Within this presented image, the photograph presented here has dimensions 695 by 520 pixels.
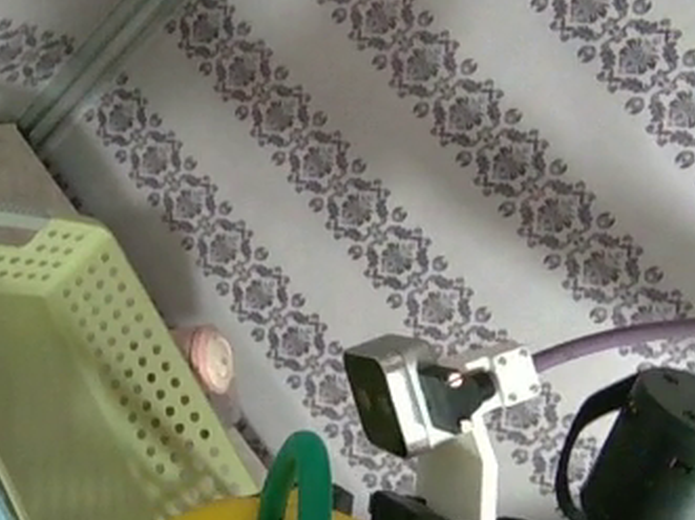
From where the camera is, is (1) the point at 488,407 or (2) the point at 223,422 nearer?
(1) the point at 488,407

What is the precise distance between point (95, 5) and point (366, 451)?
51.1 centimetres

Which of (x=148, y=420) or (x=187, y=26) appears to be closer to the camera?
(x=148, y=420)

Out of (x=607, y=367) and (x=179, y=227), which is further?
(x=179, y=227)

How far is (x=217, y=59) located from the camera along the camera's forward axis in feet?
2.680

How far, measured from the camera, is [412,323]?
784 millimetres

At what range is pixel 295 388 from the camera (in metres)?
0.825

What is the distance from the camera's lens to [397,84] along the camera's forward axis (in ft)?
2.513

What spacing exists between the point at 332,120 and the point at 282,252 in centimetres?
13.8

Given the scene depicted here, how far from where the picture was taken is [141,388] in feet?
2.023

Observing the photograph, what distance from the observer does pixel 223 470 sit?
582 mm

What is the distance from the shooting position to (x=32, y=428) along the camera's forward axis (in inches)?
21.73

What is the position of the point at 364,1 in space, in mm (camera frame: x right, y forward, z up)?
(15, 768, 241)

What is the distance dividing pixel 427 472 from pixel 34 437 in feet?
1.084

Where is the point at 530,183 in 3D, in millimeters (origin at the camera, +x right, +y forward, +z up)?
(158, 741, 67)

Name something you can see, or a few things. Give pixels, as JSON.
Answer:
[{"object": "green cable", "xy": [299, 497]}]

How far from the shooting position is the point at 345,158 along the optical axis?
78.8cm

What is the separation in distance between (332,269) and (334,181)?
8.5 cm
